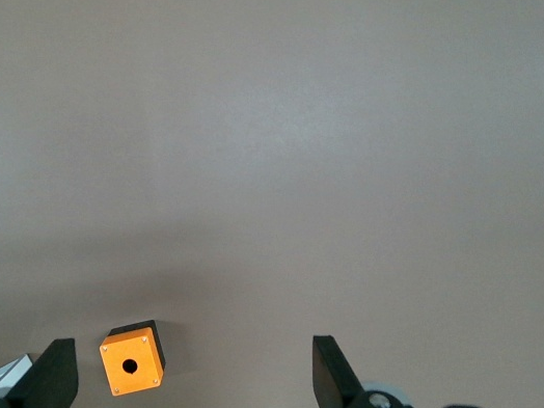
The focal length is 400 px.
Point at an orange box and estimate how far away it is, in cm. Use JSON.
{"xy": [132, 356], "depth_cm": 57.3}
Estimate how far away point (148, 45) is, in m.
0.60
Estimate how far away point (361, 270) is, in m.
0.62
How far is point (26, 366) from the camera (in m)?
0.61
